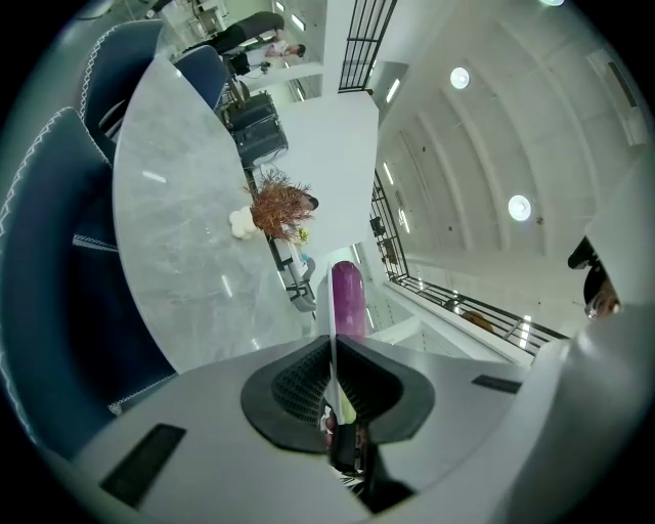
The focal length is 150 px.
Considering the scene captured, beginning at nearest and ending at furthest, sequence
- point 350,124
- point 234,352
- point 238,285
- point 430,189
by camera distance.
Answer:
point 234,352 < point 238,285 < point 350,124 < point 430,189

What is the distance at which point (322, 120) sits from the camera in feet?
9.481

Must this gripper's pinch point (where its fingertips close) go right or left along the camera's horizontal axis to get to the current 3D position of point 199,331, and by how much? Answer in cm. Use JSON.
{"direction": "left", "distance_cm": 23.8}

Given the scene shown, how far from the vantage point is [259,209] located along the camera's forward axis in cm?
43.5

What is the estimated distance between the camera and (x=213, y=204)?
37.9cm

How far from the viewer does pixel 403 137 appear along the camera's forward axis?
16.197ft

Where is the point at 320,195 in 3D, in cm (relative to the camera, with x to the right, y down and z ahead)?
(-19.5, -138.0, 318.4)

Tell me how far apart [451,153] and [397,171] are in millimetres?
2620

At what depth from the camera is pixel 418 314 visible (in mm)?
2878

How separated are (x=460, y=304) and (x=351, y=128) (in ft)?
16.125

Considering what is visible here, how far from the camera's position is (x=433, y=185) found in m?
4.794

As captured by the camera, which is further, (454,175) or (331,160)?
(454,175)

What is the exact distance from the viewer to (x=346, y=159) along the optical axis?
311.9cm

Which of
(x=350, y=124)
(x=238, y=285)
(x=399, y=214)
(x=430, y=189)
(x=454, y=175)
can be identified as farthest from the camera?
(x=399, y=214)

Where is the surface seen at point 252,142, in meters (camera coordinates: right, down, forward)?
(-1.477, -2.236, 2.347)

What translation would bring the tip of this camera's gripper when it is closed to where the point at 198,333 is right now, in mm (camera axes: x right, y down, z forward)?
(-237, 74, 96)

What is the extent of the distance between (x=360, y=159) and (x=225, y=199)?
359.9cm

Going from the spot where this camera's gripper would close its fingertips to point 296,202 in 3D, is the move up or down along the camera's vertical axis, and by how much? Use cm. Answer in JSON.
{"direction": "up", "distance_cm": 23.0}

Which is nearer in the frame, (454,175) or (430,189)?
(454,175)

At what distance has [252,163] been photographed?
2.732 metres

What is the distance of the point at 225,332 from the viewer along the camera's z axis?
0.909ft

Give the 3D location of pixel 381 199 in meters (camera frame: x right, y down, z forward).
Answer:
(1.746, -2.080, 4.931)

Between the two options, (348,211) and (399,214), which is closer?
(348,211)

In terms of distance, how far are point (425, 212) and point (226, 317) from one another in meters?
7.021

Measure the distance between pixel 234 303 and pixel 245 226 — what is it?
23.9 cm

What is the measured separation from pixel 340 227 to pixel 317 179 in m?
1.163

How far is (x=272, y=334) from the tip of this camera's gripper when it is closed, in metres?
0.468
